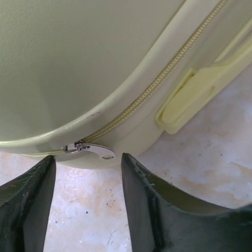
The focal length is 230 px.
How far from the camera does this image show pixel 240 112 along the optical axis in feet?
0.754

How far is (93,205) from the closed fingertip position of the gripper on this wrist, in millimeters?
112

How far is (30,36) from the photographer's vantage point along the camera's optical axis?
0.083m

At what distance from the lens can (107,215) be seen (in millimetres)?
232

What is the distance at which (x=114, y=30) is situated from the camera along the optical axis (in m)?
0.096

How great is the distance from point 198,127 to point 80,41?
17.4 cm

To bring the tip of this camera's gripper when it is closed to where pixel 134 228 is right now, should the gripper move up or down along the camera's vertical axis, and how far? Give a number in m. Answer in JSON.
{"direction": "down", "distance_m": 0.027}

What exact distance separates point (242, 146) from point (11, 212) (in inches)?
8.18

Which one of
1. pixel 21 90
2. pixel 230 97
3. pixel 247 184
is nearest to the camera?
pixel 21 90

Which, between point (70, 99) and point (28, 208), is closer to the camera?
point (28, 208)

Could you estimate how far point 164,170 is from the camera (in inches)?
9.11

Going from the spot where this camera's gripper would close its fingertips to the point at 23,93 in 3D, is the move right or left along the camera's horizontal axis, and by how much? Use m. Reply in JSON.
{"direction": "left", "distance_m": 0.022}

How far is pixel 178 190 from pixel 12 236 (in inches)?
2.45

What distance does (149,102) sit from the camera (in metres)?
0.137

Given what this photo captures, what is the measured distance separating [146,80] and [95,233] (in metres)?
0.177

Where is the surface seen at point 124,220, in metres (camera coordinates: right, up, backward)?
(-0.002, -0.093, -0.225)

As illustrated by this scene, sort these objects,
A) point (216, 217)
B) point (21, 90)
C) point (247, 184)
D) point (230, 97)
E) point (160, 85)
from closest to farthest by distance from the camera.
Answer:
point (216, 217) < point (21, 90) < point (160, 85) < point (247, 184) < point (230, 97)

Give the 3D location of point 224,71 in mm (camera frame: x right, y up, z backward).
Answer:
(67, 38, -168)

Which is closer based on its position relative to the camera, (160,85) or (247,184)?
(160,85)

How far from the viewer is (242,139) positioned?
220 mm

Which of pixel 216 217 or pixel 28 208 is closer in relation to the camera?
pixel 216 217

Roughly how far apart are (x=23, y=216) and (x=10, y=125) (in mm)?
56

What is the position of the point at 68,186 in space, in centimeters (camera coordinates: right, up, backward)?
(-6.6, -7.0, -25.6)

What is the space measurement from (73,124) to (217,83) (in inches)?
4.34

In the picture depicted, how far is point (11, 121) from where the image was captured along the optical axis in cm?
11.0

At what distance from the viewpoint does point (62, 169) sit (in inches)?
10.49

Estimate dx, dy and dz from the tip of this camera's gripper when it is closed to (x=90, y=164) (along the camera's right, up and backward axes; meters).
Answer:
(-0.004, -0.009, -0.032)
